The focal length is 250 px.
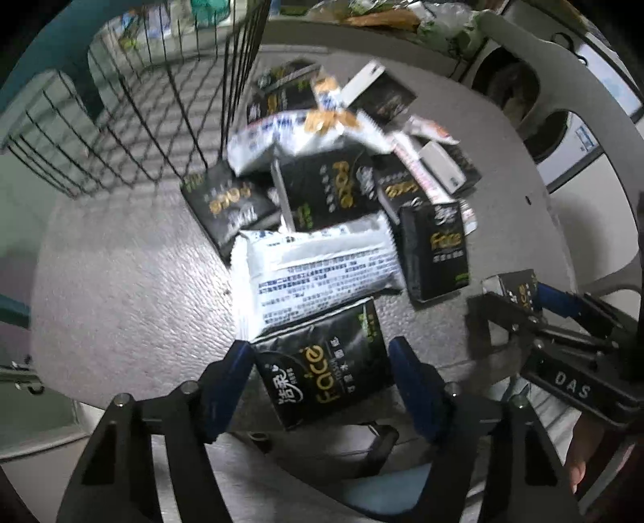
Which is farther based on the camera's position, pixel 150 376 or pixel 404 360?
pixel 150 376

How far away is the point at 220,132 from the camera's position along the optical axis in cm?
18.6

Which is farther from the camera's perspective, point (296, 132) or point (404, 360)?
point (296, 132)

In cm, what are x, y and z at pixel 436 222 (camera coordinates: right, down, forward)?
(8.0, -3.5, 15.3)

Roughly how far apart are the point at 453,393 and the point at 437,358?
0.099 meters

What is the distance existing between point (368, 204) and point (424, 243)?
4.4 cm

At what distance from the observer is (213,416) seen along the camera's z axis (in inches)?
2.52

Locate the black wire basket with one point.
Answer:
[133, 121]

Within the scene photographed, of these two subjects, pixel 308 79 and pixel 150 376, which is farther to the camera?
pixel 308 79

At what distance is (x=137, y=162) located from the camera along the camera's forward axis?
167mm

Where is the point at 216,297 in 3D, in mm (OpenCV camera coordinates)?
(-65, 14, 147)

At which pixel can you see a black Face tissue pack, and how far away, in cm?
(326, 366), 11.5 cm

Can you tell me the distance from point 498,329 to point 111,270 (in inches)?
12.43

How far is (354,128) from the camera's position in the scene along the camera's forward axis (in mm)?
154

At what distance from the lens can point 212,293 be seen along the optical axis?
5.78 inches

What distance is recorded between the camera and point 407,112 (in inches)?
8.88

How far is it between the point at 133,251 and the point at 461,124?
0.383 meters

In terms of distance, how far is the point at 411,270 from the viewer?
0.157 metres

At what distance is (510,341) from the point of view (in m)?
0.169
